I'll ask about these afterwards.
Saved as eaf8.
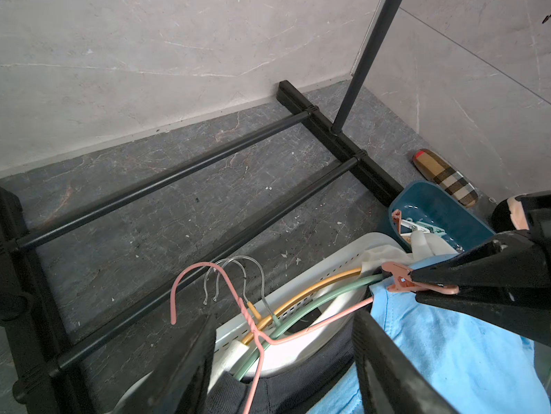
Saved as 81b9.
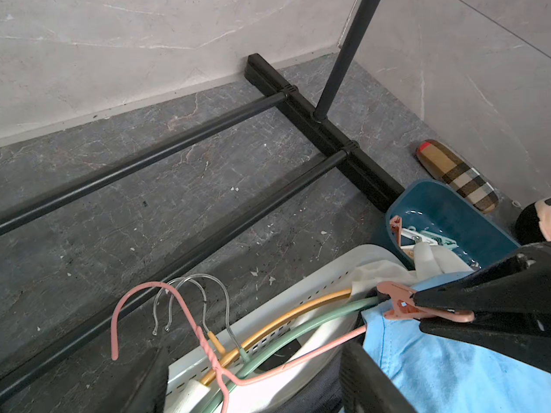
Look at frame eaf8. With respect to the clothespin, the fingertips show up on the left side of the frame.
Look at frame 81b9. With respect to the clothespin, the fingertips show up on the left side of the frame.
